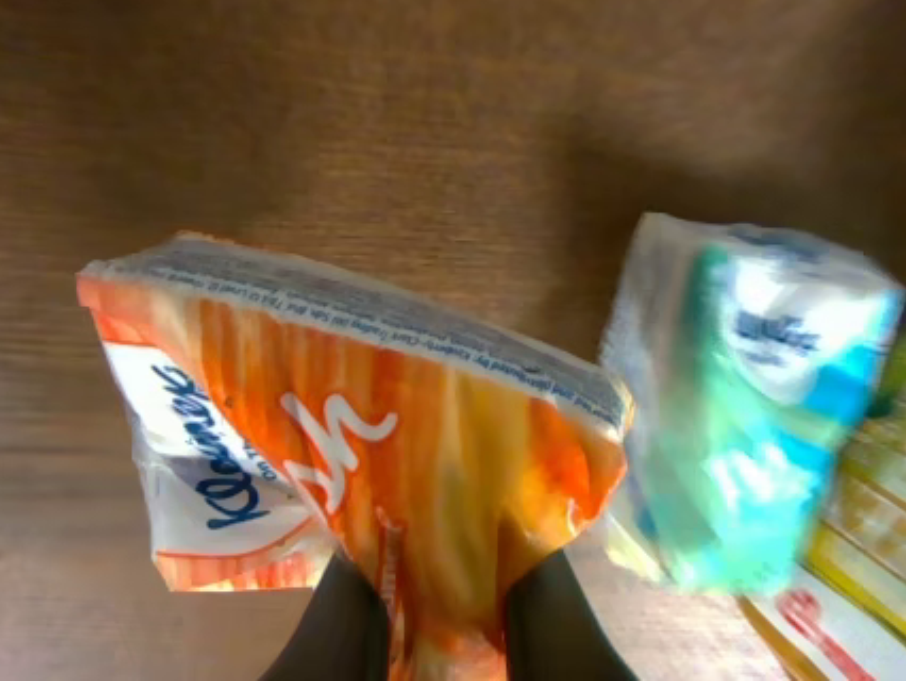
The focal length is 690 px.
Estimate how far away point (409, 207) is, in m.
0.152
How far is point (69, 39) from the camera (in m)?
0.140
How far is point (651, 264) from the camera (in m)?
0.143
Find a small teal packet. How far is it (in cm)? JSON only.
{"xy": [756, 316], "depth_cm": 12.6}
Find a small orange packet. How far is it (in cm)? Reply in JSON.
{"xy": [381, 426], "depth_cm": 7.3}
